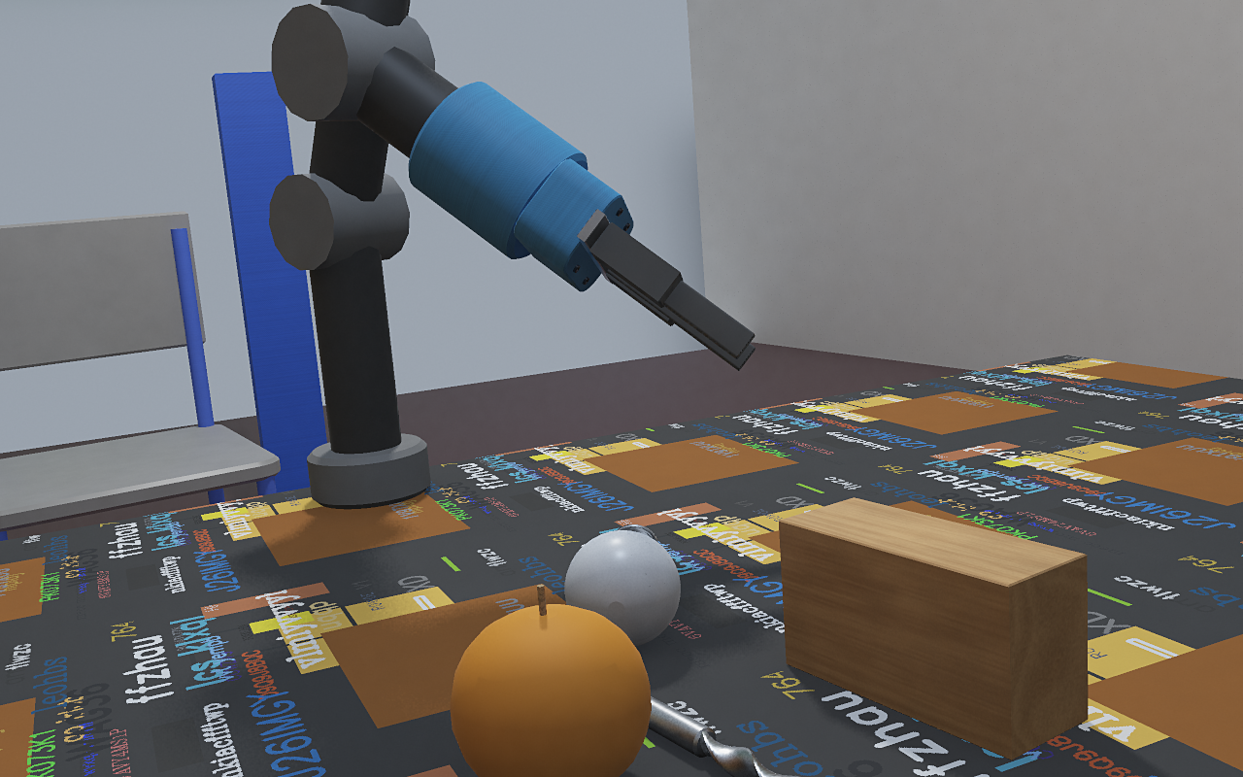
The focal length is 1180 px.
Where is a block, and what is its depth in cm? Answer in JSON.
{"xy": [939, 621], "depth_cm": 42.1}
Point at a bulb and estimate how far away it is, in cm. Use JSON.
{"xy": [626, 582], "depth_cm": 50.2}
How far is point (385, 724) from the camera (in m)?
0.469
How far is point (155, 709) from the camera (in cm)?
49.9
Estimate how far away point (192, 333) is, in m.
2.122
